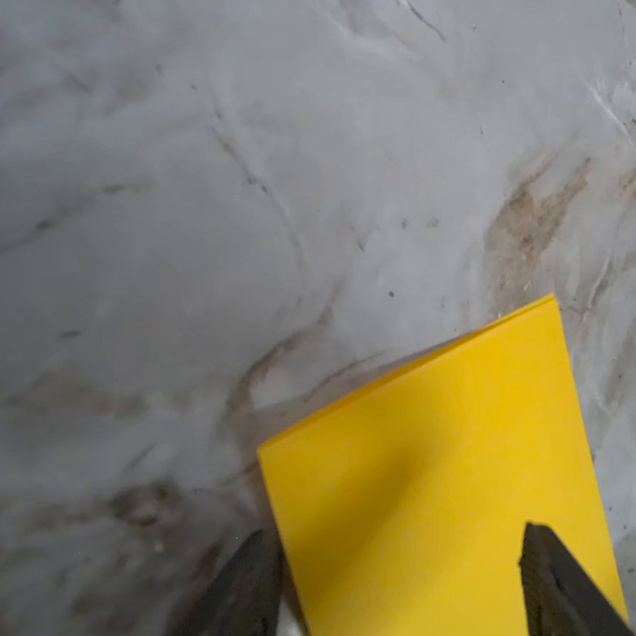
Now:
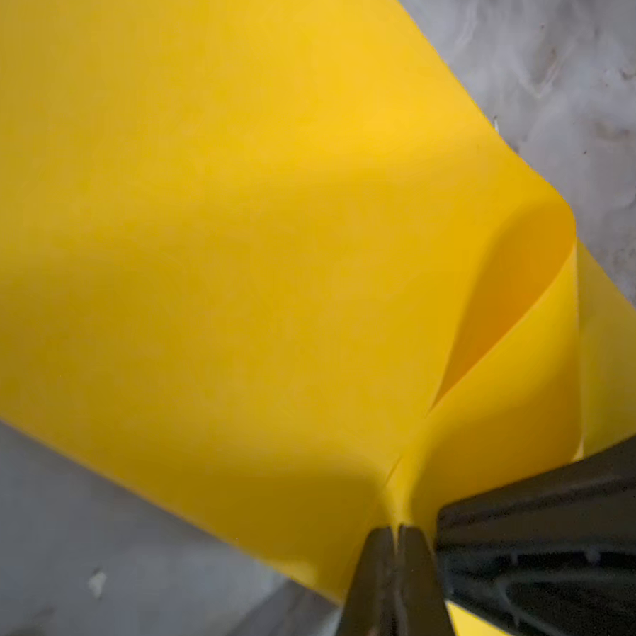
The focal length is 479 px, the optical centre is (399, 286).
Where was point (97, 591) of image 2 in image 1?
out of view
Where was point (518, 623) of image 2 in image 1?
moved
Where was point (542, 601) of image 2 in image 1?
moved
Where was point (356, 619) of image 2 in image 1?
on the gripper
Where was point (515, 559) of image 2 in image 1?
moved
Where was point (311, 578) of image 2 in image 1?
out of view
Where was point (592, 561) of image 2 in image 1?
moved
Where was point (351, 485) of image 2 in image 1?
out of view
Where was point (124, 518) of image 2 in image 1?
out of view
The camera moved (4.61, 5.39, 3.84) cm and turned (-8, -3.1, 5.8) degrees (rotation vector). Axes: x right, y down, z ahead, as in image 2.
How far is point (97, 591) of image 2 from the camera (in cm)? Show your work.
Match in image 1: out of view, so can't triangulate
Depth ≈ 7.7 cm
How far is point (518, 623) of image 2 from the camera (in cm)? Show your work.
Match in image 1: it moved, so can't triangulate
Depth ≈ 9.7 cm
